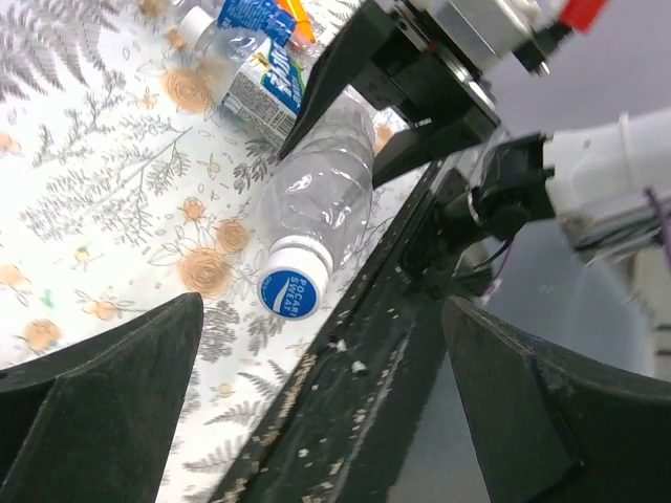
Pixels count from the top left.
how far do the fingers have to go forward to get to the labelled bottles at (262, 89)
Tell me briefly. Close to 24.8 cm.
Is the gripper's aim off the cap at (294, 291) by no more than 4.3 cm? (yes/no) Yes.
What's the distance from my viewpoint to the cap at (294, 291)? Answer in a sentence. I'd say 17.7 cm.
